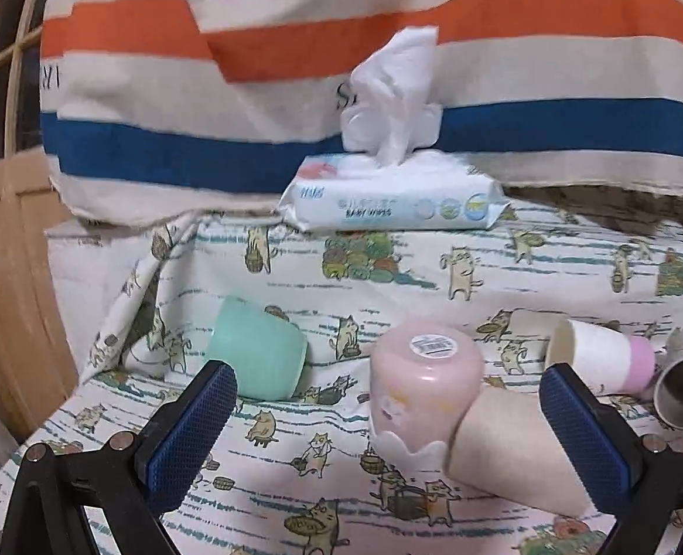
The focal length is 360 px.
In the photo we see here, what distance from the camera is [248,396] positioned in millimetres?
327

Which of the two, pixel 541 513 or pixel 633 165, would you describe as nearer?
pixel 541 513

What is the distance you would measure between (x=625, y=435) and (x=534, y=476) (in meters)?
0.156

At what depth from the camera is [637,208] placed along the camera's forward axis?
42.4 centimetres

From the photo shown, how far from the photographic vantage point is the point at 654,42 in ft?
0.705

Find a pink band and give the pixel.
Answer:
[640, 364]

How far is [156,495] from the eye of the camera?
62mm

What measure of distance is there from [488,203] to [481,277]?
7.2 centimetres

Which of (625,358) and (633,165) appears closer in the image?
(625,358)

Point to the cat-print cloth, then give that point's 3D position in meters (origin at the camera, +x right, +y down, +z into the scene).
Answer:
(328, 541), at (-0.014, 0.167, 0.184)

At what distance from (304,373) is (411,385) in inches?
7.26

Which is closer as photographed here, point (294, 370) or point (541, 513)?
point (541, 513)

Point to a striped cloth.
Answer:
[417, 14]

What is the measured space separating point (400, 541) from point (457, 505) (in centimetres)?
5.1

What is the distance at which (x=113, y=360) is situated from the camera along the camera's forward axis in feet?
1.136

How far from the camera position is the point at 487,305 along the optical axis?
33.5cm

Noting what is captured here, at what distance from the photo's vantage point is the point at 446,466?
0.239 m

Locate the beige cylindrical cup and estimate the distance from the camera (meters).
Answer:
(511, 454), 0.184 meters

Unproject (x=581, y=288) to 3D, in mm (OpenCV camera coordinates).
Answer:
(252, 15, 321)

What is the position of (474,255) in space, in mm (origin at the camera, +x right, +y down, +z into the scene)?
(127, -21, 328)

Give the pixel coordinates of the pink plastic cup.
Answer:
[424, 398]

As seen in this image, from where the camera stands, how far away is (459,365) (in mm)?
226
